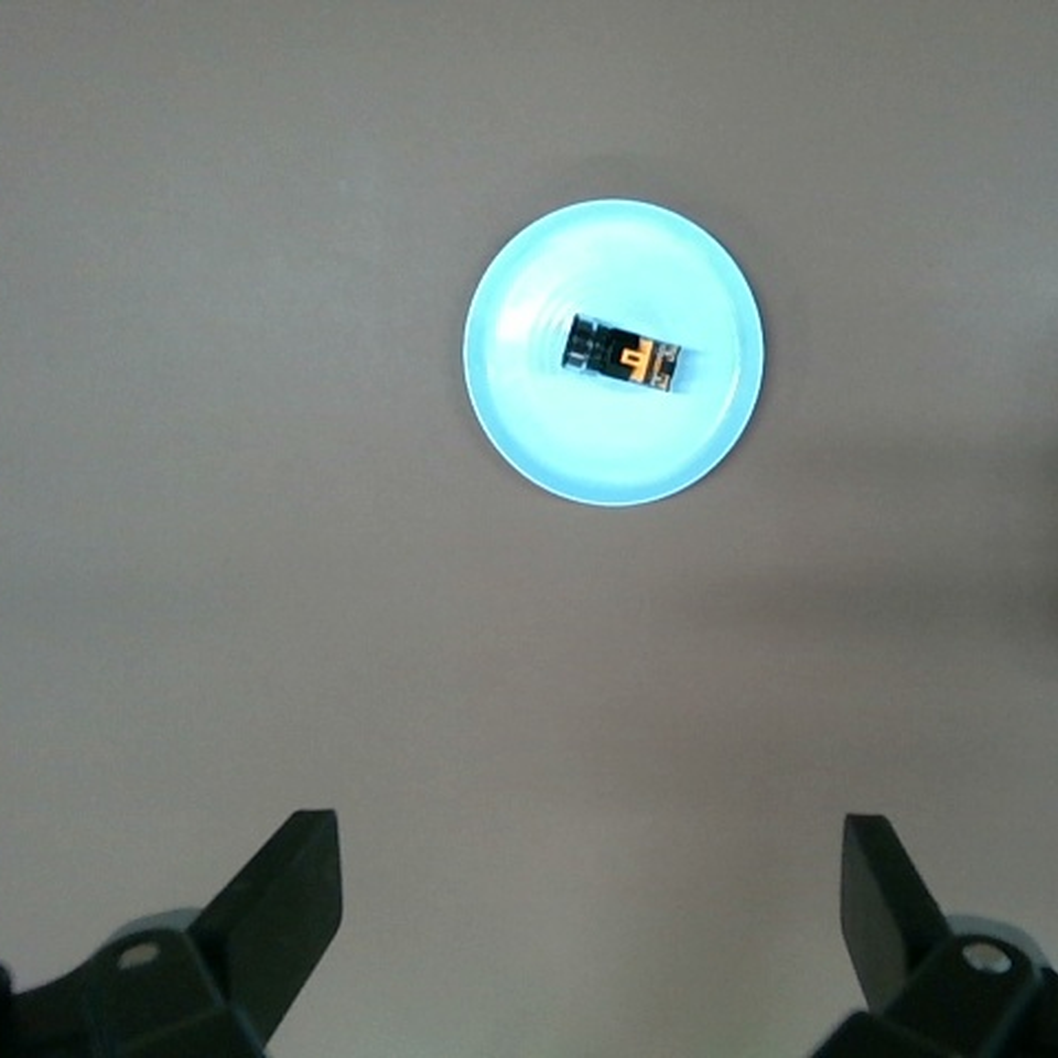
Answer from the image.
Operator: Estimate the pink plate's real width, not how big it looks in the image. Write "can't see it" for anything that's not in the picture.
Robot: can't see it
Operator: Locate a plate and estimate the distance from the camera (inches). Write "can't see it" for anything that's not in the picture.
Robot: (x=549, y=444), 21.7 in
